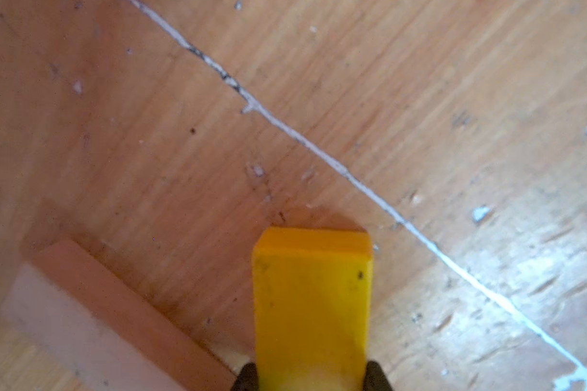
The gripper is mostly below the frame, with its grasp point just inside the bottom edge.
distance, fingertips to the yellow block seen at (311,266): 40mm
